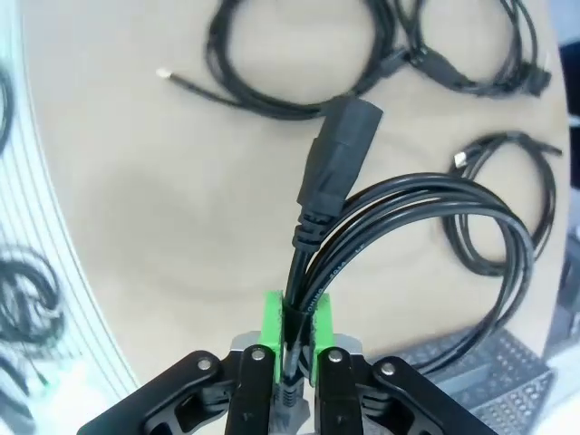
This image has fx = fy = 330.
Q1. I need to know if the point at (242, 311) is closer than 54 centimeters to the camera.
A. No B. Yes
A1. B.

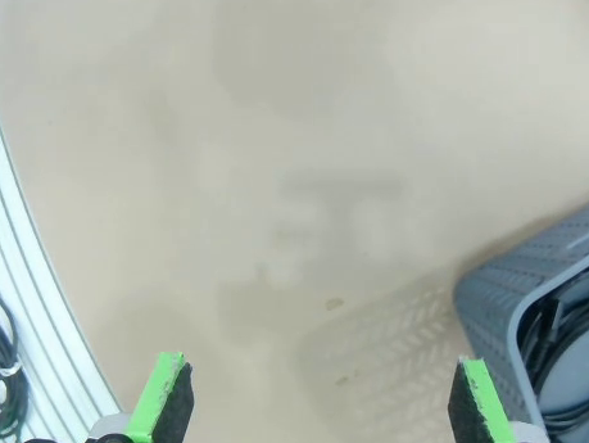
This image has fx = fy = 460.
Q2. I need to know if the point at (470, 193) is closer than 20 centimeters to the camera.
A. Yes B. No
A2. B.

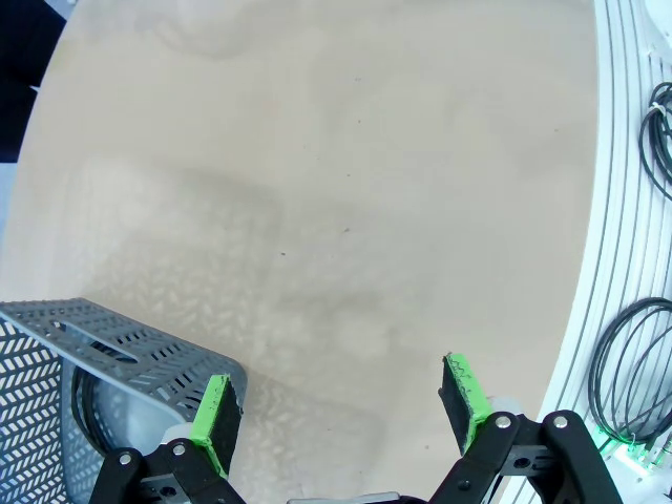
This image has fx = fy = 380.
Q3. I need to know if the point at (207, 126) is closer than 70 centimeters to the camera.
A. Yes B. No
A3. A.

